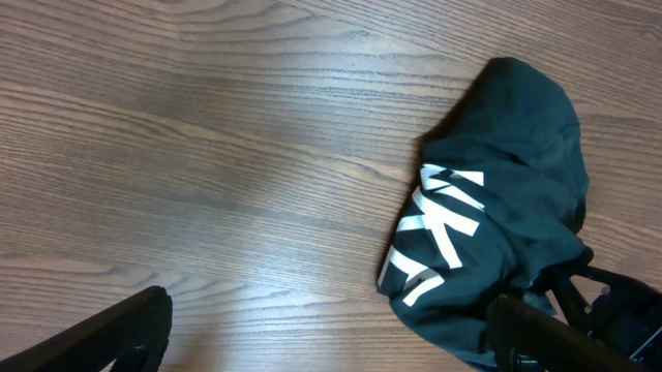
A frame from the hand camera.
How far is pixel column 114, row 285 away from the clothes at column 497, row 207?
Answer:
16.1 in.
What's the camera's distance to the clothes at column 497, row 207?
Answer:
13.8 in.
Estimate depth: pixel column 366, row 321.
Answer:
16.1 in.
